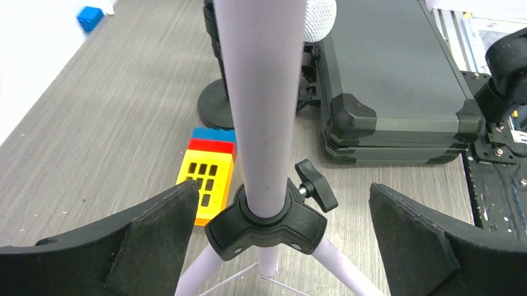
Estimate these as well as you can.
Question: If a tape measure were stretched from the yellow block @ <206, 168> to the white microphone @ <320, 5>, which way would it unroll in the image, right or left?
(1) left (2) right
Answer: 2

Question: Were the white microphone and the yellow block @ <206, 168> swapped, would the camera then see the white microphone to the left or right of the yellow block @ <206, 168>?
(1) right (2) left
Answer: 2

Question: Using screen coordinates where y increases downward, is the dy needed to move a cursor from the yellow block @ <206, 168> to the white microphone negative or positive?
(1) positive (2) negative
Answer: 2

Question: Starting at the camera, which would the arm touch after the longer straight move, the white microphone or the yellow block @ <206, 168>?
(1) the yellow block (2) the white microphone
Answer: 1

